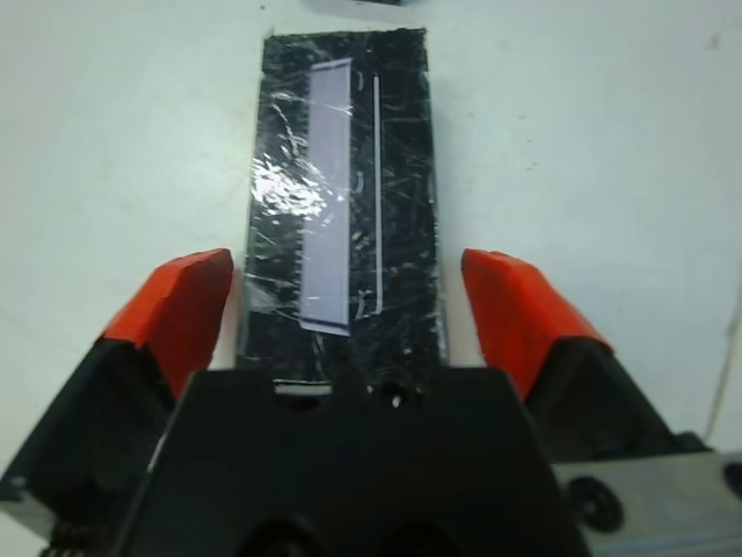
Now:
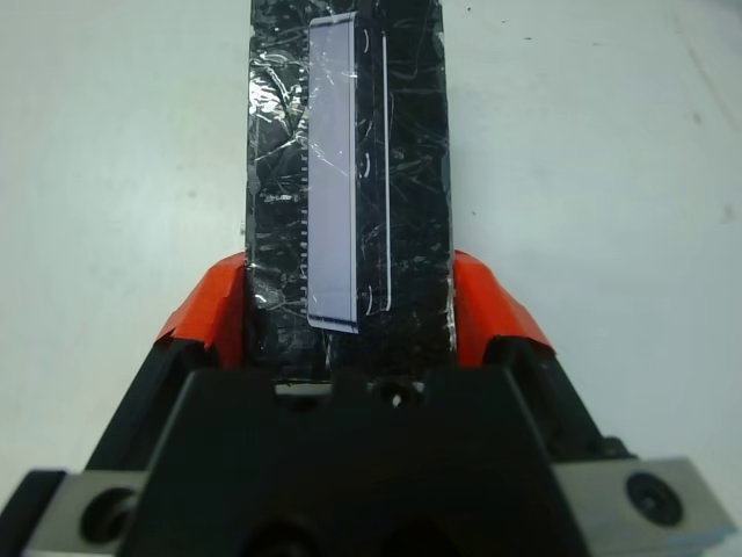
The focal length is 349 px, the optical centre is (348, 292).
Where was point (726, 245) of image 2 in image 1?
[713, 81]
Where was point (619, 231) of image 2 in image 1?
[603, 47]
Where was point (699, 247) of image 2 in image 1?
[683, 76]
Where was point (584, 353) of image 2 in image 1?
[544, 131]
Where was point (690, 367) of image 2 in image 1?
[650, 162]
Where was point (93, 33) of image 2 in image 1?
out of view
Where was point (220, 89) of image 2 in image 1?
out of view
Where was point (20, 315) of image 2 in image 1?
[91, 36]
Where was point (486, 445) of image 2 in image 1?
on the gripper
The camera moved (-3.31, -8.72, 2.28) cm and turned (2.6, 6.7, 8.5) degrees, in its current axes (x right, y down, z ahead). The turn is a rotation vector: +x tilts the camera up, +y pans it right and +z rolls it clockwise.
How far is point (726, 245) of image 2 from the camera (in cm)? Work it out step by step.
Match in image 1: (713, 81)
Lens distortion: too large to triangulate
Depth by eye: about 14.3 cm
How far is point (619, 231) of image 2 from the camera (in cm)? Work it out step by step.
Match in image 1: (603, 47)
Lens distortion: small
With the camera's turn undone = (603, 47) rotated by (-2.6, -6.7, -8.5) degrees = (506, 57)
Disparity in y = 57 - 231 = -174 px
Pixels from centre = 57 - 292 = -235 px
Depth = (focal length * move down - pixels from centre * move ahead) / disparity = (349 * (-8.72) - (-235) * 2.28) / (-174) = (-3043.28 - (-535.8)) / (-174) = -2507.48 / (-174) = 14.4 cm
